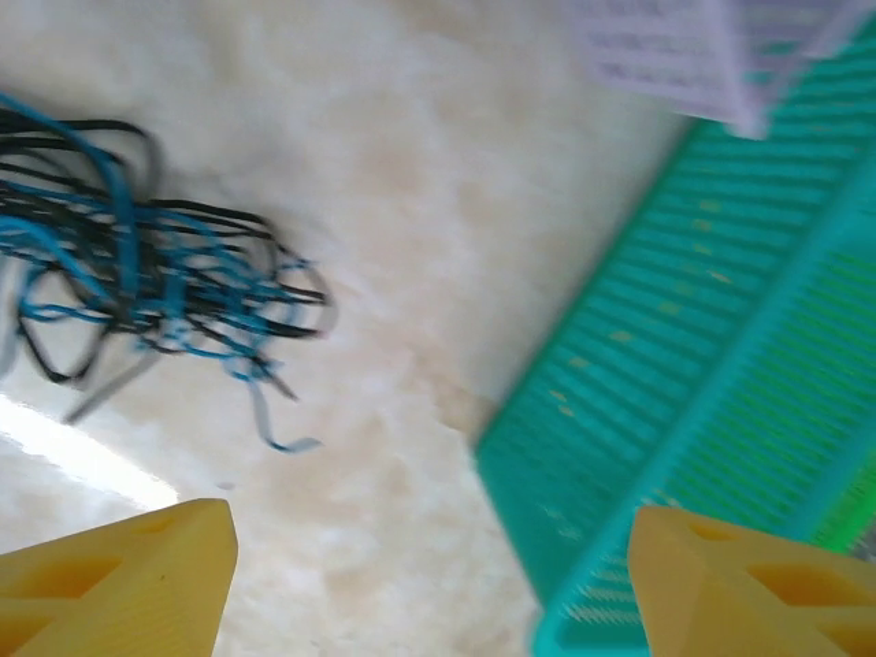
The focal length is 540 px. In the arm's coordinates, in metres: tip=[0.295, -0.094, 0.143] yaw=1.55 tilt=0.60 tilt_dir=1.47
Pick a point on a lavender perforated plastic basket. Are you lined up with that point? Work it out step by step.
Lavender perforated plastic basket: pixel (726, 58)
Going straight down, the gripper lands at: (240, 300)
Error right in the picture: about 0.137 m
Error up in the picture: about 0.071 m
Picture right, in the arm's axes = (cos(yaw), sin(yaw)) = (cos(1.55), sin(1.55)) = (0.021, 1.000)
Picture up, in the arm's axes = (-sin(yaw), cos(yaw)) = (-1.000, 0.021)
Move = error right * picture right + error up * picture up = 0.137 * (0.021, 1.000) + 0.071 * (-1.000, 0.021) = (-0.068, 0.138) m
Goal = tip + move = (0.295, -0.094) + (-0.068, 0.138) = (0.227, 0.044) m
Distance to move = sqrt((-0.068)^2 + 0.138^2) = 0.154 m
Lined up (within 0.02 m)? 0.154 >= 0.02, so no
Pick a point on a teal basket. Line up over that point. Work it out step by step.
Teal basket: pixel (704, 382)
Going straight down, the gripper lands at: (240, 300)
Error right in the picture: about 0.143 m
Error up in the picture: about -0.039 m
Picture right, in the arm's axes = (cos(yaw), sin(yaw)) = (cos(1.55), sin(1.55)) = (0.021, 1.000)
Picture up, in the arm's axes = (-sin(yaw), cos(yaw)) = (-1.000, 0.021)
Move = error right * picture right + error up * picture up = 0.143 * (0.021, 1.000) + (-0.039) * (-1.000, 0.021) = (0.042, 0.142) m
Goal = tip + move = (0.295, -0.094) + (0.042, 0.142) = (0.337, 0.048) m
Distance to move = sqrt(0.042^2 + 0.142^2) = 0.148 m
Already lined up (within 0.02 m)? 0.148 >= 0.02, so no
